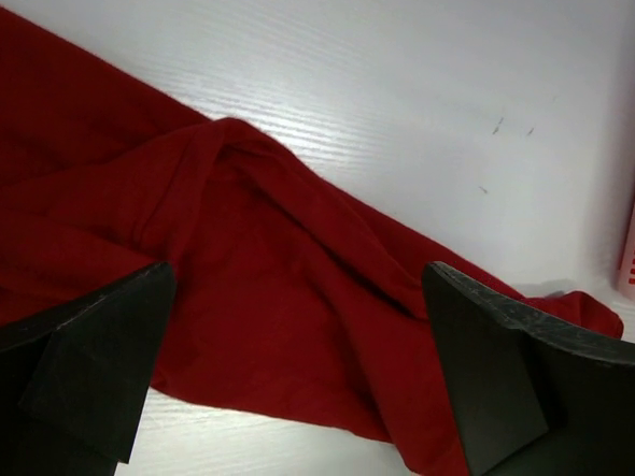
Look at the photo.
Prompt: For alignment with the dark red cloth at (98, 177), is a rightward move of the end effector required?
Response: no

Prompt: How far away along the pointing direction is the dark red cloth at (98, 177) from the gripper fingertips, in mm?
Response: 58mm

